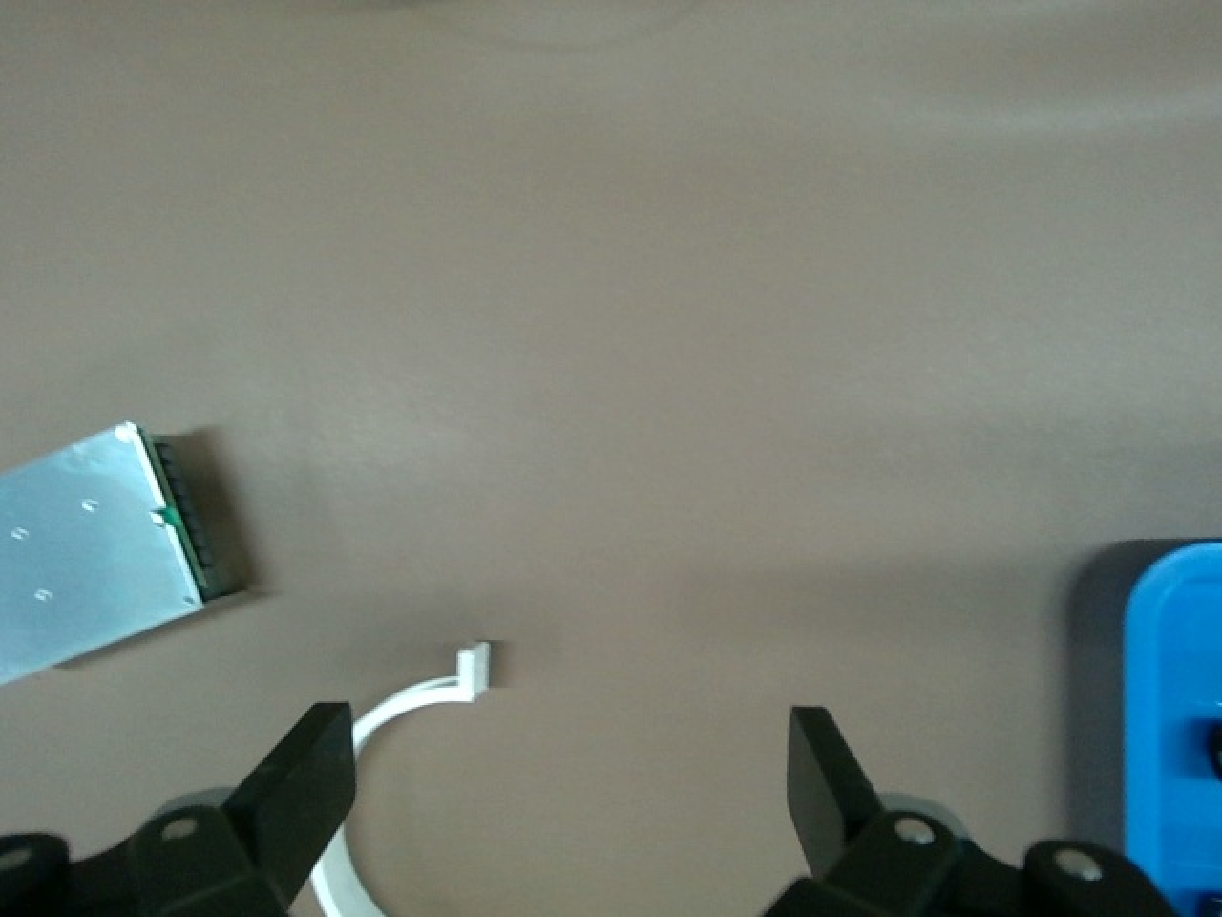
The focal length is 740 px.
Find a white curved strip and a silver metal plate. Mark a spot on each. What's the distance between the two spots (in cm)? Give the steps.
White curved strip: pixel (411, 703), depth ≈ 36.8 cm
Silver metal plate: pixel (86, 551), depth ≈ 36.7 cm
Gap across the image ≈ 18.0 cm
Depth gap = 36.8 - 36.7 = 0.1 cm
Distance = sqrt(gap across the image^2 + depth gap^2) = sqrt(18.0^2 + 0.1^2) = 18.0 cm
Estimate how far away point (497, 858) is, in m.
0.392
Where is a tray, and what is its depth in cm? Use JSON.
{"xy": [1169, 725], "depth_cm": 35.5}
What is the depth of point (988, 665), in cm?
36.4
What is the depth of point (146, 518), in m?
0.363
